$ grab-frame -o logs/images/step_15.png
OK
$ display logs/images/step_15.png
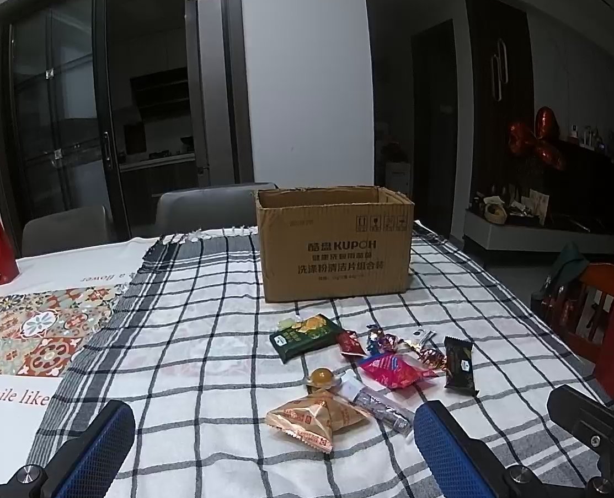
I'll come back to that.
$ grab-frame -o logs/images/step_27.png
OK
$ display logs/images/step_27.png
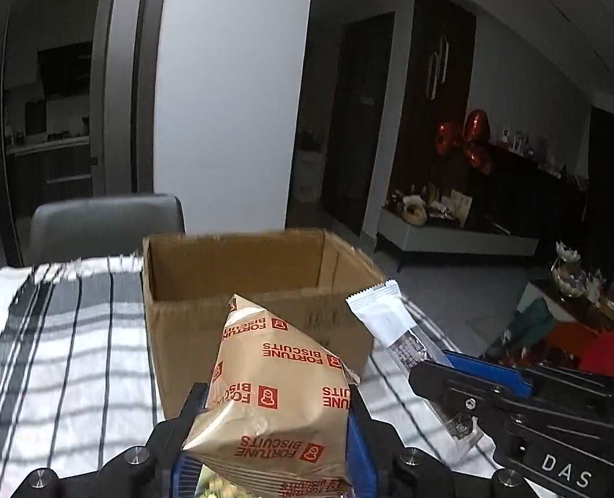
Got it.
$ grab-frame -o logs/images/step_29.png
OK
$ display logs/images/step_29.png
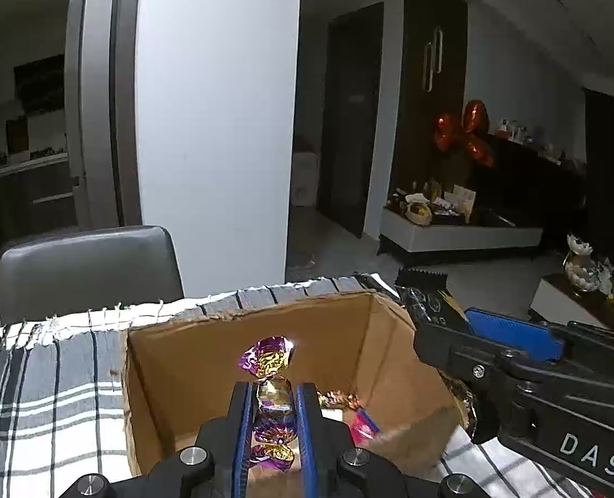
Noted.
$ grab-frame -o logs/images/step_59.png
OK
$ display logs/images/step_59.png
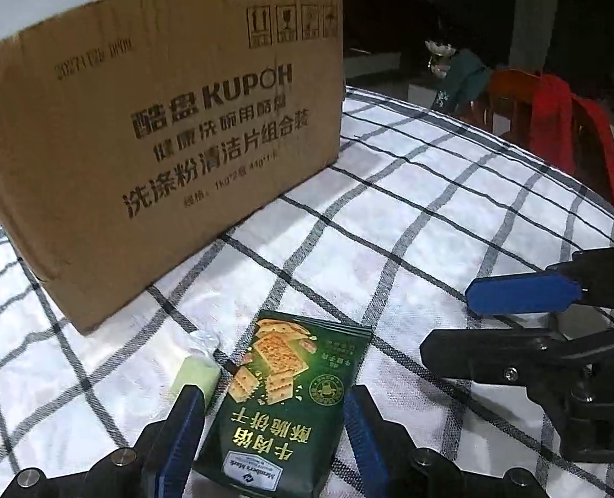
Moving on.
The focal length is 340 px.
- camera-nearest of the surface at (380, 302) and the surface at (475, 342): The surface at (475, 342)
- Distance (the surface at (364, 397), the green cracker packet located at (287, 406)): 3.0cm
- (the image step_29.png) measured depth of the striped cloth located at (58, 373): 34.9cm
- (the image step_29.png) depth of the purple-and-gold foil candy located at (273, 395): 11.6cm
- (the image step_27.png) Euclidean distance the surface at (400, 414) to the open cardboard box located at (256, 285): 24.8cm
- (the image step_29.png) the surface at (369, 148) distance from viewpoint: 276.5cm
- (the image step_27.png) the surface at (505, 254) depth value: 294.9cm
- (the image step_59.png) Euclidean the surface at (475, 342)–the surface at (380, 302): 7.4cm
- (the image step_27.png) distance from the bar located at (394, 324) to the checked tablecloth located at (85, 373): 38.0cm
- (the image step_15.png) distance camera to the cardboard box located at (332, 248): 50.2cm
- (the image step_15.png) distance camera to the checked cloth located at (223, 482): 23.1cm
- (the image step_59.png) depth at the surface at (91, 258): 13.6cm
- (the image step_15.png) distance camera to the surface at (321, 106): 154.9cm
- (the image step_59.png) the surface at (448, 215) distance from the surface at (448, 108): 43.5cm
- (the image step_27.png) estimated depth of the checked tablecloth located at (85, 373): 33.8cm
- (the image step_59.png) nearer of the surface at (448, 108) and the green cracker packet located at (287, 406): The green cracker packet located at (287, 406)
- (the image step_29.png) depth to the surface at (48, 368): 35.3cm
